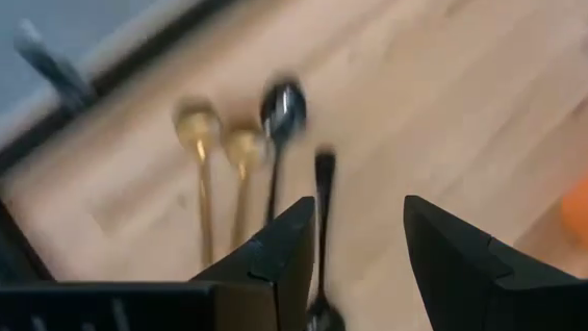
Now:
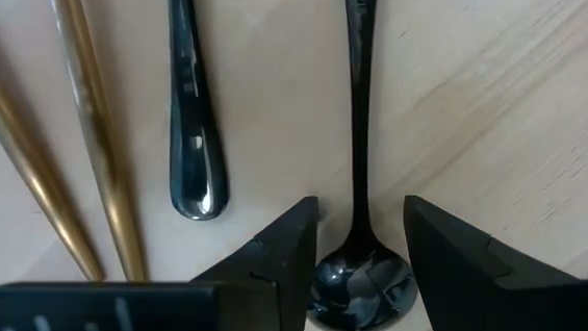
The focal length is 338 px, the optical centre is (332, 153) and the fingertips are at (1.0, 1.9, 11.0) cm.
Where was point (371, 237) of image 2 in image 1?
[325, 305]
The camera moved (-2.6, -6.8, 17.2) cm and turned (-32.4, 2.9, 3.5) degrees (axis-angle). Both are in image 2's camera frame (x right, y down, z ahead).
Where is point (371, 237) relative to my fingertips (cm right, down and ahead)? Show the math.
Match in image 1: (325, 305)
Lens distortion: small
Corrected for the turn = (325, 305) rotated by (32.4, -2.9, -3.5) degrees = (312, 105)
Parallax in y = 105 - 237 = -132 px
Pixels from centre = 105 - 153 = -48 px
Depth = (focal length × move down - pixels from centre × move ahead) / parallax = (338 × (-6.8) - (-48) × 17.2) / (-132) = (-2298.4 - (-825.6)) / (-132) = -1472.8 / (-132) = 11.2 cm
Right of the camera = (x - centre x) × depth / focal length = (371 - 332) × 11.2 / 338 = 1.3 cm
Down from the camera = (y - centre y) × depth / focal length = (237 - 153) × 11.2 / 338 = 2.8 cm
Offset = (right, down, depth) - fingertips = (1.3, 2.8, 11.2) - (1.0, 1.9, 11.0) = (0.3, 0.9, 0.2) cm
Is that point where the fingertips would close? yes
